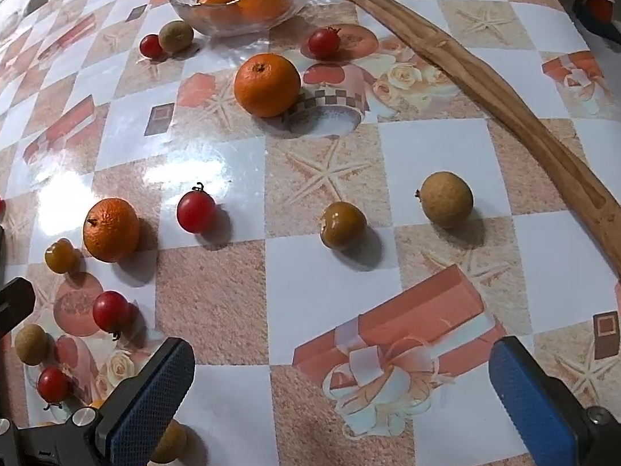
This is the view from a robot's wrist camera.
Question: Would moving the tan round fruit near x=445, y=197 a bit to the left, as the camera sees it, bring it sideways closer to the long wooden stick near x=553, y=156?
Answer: No

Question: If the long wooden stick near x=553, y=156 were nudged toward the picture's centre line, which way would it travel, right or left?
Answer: Left

